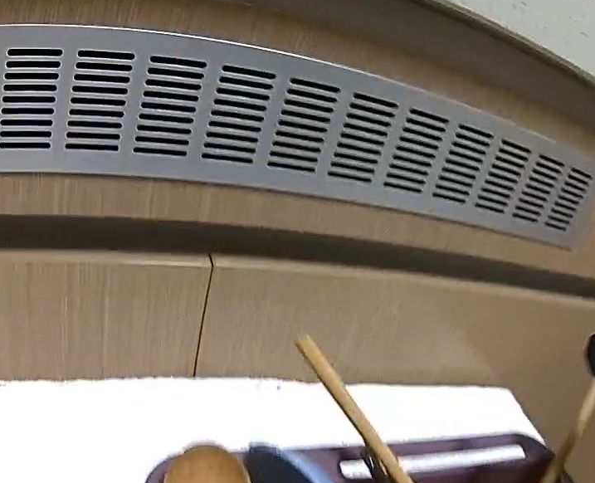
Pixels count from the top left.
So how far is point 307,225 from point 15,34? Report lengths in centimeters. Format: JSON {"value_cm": 20.7}
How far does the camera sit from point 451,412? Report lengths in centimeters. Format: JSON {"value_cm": 38.6}
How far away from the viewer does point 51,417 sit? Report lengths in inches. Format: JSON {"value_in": 11.1}
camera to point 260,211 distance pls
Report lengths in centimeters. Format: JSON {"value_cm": 30.5}
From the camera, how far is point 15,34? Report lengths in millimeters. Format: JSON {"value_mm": 215}
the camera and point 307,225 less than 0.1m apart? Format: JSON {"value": false}
